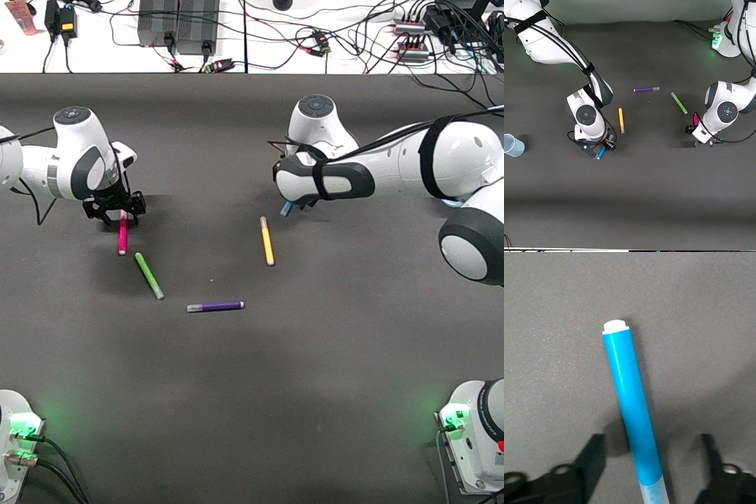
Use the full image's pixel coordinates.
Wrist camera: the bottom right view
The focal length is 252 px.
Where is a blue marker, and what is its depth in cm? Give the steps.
Pixel: (626, 389)
Opposite edges: (623, 421), (649, 415)
Size in pixels = √((649 − 623)² + (421 − 415)²) = 27 px
Real size ≈ 1.5 cm
Distance from the camera = focal length × real size ÷ size in pixels = 252 × 1.5 ÷ 27 = 14.0 cm
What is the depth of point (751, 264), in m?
0.139
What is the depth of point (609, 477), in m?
0.161
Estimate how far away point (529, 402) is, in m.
0.155
